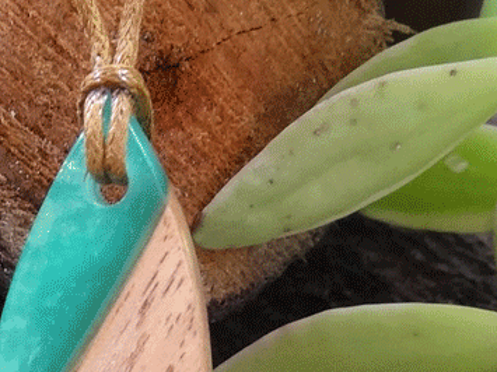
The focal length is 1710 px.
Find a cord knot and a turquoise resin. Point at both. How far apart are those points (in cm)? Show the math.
Cord knot: pixel (121, 115), depth: about 15.4 cm
Turquoise resin: pixel (62, 301), depth: about 15.7 cm
Gap in the image plane: about 1.8 cm
Depth gap = 15.7 - 15.4 = 0.3 cm
Straight-line distance = sqrt(gap in the image plane^2 + depth gap^2) = sqrt(1.8^2 + 0.3^2) = 1.8 cm
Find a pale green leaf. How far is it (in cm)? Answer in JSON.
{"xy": [371, 361], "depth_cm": 16.7}
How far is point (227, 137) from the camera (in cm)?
18.4
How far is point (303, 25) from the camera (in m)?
0.183
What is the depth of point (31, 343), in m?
0.158
